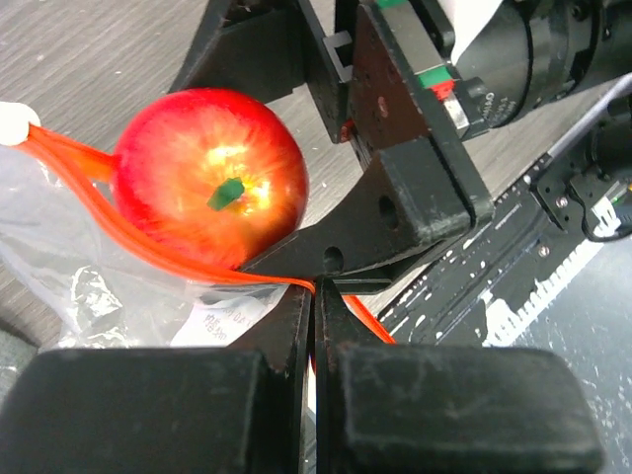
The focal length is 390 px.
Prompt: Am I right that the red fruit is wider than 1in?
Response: Yep.

